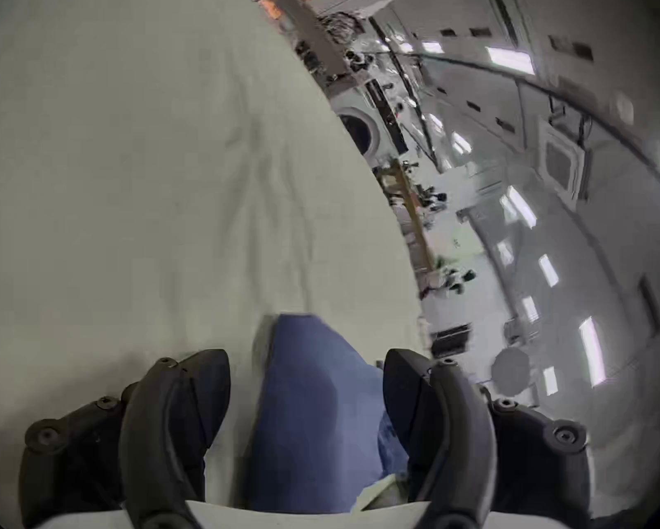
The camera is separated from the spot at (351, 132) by 143.1cm.
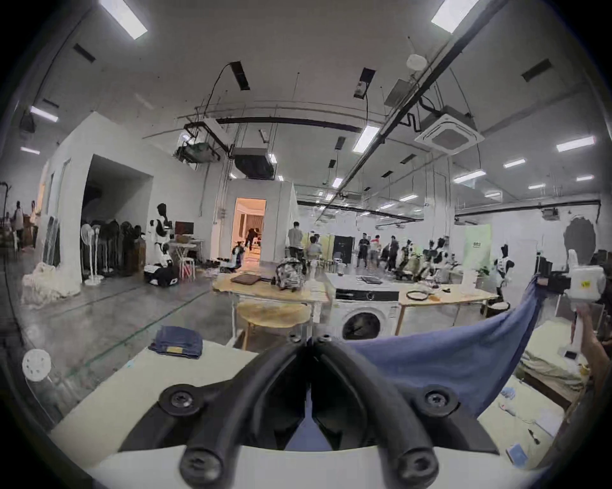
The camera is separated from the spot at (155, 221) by 253.5cm.
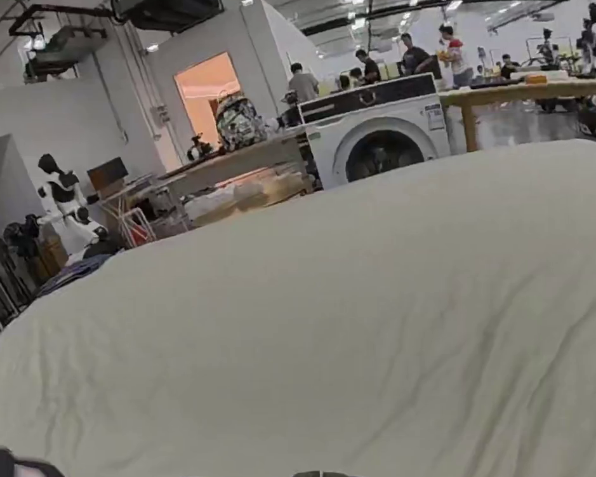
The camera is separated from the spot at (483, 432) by 22.4cm.
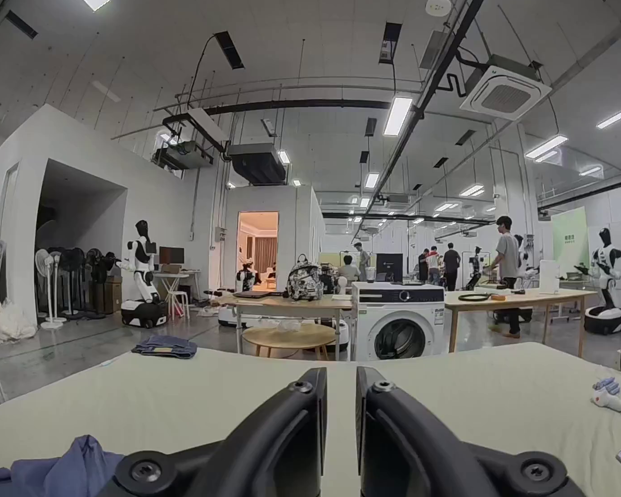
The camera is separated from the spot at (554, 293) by 152.6cm.
